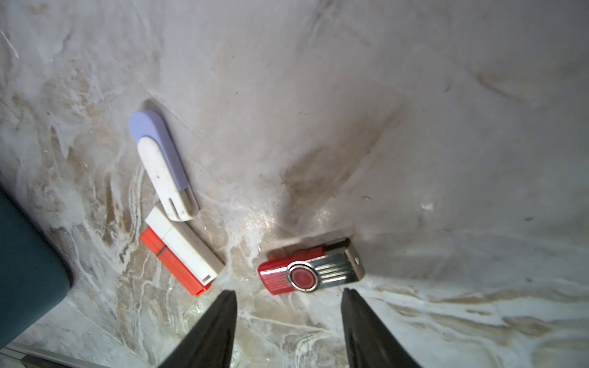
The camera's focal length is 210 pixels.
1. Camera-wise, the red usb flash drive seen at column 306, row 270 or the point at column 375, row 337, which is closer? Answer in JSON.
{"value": "point at column 375, row 337"}
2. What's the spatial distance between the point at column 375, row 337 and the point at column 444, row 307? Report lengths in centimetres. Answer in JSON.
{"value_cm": 5.7}
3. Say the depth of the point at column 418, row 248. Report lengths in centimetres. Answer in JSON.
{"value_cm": 9.1}
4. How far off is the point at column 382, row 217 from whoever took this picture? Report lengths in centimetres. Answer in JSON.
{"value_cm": 9.1}
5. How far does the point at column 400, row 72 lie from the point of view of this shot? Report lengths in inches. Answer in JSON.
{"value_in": 2.8}
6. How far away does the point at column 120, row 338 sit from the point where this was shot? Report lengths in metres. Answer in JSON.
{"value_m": 0.227}
